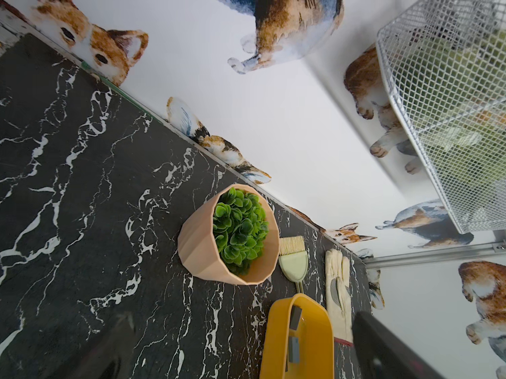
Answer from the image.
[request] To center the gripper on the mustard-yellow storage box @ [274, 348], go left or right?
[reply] I'm going with right.
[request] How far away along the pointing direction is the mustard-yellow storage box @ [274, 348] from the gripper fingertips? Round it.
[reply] Around 18 centimeters to go.
